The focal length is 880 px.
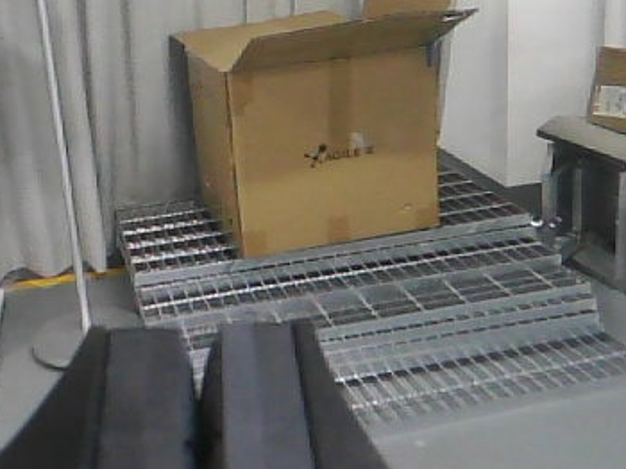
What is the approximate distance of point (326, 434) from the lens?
93 mm

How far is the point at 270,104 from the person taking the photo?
1943 millimetres

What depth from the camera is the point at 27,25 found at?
226.2 centimetres

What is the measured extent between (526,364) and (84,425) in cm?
197.8

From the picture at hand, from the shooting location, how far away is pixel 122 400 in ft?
0.314

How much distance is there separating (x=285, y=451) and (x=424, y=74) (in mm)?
2014

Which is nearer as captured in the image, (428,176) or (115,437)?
(115,437)

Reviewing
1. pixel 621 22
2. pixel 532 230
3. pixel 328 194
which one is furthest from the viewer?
pixel 621 22

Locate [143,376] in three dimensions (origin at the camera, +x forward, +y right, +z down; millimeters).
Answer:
(100, -19, 16)

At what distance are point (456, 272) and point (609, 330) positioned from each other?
0.371 meters

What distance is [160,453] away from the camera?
0.088 m

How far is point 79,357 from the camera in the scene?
4.19 inches

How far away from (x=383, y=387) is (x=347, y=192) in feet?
1.470

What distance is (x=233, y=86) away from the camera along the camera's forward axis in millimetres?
1899

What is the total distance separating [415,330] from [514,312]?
23.1 centimetres

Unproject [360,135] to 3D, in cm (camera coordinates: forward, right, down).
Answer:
(204.0, 10.9, -22.8)

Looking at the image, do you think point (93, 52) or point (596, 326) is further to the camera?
point (93, 52)

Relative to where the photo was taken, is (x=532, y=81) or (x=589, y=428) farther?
(x=532, y=81)

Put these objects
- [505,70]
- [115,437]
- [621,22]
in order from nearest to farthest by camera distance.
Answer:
[115,437], [621,22], [505,70]

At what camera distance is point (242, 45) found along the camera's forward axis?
85.31 inches

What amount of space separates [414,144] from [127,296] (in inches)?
34.02

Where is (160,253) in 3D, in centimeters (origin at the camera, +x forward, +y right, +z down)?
(214.9, -37.3, 4.8)

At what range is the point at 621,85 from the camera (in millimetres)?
2288
